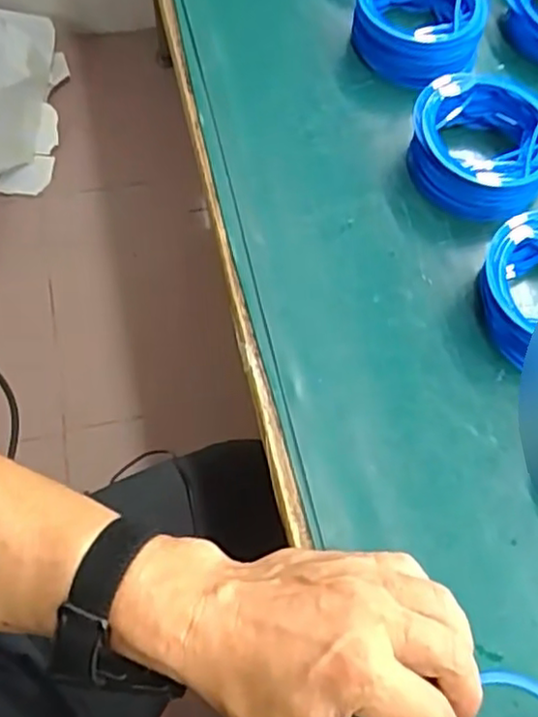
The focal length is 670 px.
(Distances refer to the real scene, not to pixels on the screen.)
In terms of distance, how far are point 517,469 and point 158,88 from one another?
1.35 metres

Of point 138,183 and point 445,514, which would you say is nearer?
point 445,514

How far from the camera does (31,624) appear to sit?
335 millimetres

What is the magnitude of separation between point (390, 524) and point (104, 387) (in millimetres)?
947

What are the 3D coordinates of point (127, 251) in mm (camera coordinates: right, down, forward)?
(-281, -215, 1360)

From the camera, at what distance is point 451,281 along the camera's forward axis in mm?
439

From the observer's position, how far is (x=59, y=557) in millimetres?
328

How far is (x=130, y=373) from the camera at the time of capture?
4.186ft

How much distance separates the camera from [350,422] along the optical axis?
1.300 feet

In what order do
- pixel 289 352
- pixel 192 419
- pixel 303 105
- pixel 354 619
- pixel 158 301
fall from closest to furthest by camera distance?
pixel 354 619 < pixel 289 352 < pixel 303 105 < pixel 192 419 < pixel 158 301

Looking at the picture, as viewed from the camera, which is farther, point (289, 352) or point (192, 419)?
point (192, 419)

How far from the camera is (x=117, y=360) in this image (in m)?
1.29

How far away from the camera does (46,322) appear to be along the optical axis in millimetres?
1315

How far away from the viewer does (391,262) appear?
1.450 feet

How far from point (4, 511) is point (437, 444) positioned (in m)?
0.23

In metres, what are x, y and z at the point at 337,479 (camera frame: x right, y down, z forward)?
(0.039, 0.069, 0.383)

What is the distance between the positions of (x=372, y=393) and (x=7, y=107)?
46.40 inches

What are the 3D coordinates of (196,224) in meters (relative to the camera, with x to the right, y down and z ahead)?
(-0.144, -0.274, 1.371)

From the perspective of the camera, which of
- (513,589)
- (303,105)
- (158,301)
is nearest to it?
(513,589)

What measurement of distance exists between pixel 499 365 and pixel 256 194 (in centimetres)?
19.7

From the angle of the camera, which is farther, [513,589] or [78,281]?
[78,281]

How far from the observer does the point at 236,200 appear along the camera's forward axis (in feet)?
1.49

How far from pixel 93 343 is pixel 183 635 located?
1054 millimetres
